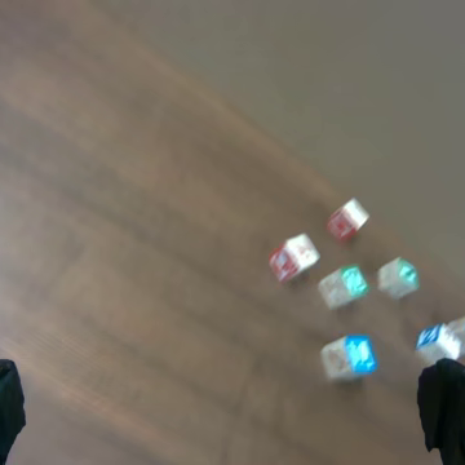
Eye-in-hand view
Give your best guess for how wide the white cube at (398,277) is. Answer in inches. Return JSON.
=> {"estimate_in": 1.8}
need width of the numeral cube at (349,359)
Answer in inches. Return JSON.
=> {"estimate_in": 1.8}
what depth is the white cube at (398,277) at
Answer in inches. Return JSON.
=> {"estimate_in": 18.8}
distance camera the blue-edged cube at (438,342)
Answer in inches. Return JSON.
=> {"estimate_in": 17.7}
